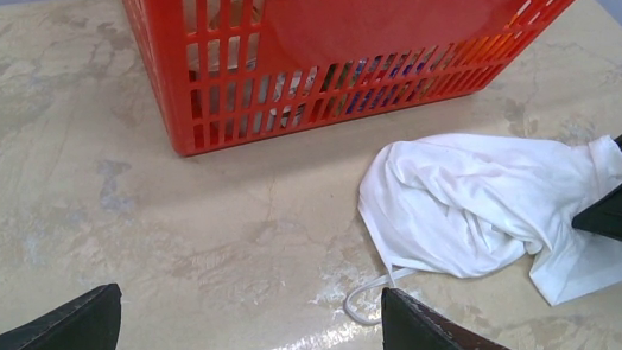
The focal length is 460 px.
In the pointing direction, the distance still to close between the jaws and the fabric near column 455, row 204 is 9.3 inches.
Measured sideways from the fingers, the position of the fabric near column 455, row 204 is 7.5 inches to the right.
